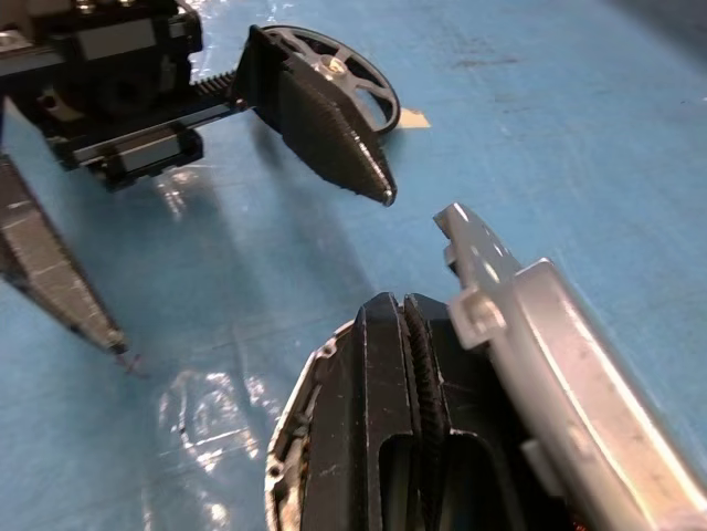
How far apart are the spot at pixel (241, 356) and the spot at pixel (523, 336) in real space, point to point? That's roughly 11.0 centimeters.
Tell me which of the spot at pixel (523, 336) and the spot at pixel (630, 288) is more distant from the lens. That's the spot at pixel (630, 288).
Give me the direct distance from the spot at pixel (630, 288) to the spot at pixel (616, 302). About 1.3 centimeters apart.
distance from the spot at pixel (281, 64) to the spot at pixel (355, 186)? About 4.5 centimeters.
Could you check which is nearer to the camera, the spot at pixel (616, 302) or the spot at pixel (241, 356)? That's the spot at pixel (241, 356).
